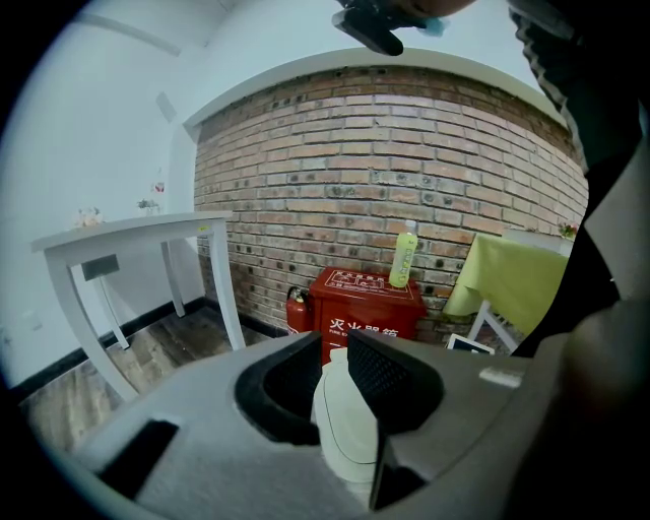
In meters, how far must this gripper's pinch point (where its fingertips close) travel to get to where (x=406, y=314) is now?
0.38

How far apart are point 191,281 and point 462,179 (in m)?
1.71

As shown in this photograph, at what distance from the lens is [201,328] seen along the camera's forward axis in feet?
2.69

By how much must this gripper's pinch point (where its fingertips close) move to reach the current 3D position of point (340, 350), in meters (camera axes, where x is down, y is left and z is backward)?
(0.206, -0.025, -0.275)

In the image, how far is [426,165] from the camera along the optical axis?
1.490ft

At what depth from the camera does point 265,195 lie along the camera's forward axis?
2.207 feet

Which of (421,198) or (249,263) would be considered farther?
(249,263)

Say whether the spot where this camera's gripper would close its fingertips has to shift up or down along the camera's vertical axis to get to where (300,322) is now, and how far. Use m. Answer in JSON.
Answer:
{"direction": "down", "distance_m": 0.202}

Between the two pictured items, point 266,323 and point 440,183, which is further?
point 266,323

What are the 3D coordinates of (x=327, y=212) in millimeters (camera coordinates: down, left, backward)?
(-181, 5, -606)

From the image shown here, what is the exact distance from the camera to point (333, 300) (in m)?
0.46

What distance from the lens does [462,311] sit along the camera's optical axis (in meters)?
0.47

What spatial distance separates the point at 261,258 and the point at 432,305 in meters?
0.83

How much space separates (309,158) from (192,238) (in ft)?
3.37

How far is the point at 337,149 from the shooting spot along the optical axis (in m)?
0.53

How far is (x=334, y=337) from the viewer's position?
49.9 centimetres

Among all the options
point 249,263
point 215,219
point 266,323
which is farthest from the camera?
point 266,323

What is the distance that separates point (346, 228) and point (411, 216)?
9.82 inches

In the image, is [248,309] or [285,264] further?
[248,309]

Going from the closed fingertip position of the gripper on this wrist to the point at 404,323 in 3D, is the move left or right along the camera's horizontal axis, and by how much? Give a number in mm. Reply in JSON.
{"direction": "right", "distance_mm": 218}

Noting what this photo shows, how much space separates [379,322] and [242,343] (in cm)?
65.7

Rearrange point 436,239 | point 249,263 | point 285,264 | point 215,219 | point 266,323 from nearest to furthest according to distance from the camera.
point 215,219 < point 436,239 < point 285,264 < point 249,263 < point 266,323

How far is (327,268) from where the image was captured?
61.3 centimetres

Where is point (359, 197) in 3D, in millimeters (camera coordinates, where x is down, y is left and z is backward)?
(-228, -115, -556)

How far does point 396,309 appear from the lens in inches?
15.92

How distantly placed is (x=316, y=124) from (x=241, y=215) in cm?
58.0

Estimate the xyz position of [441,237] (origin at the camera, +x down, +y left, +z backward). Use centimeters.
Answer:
(-7.5, -41.9, -49.5)
